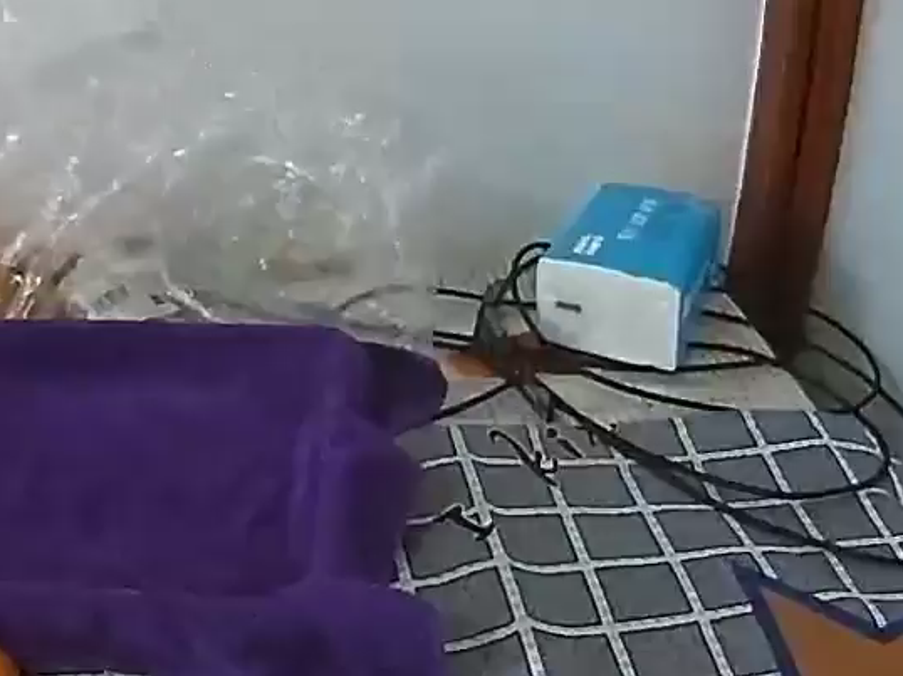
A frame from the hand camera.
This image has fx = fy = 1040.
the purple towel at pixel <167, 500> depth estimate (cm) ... 49.0
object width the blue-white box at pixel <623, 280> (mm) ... 97
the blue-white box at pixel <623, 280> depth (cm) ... 56.8
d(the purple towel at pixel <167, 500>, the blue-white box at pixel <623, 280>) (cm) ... 28.3
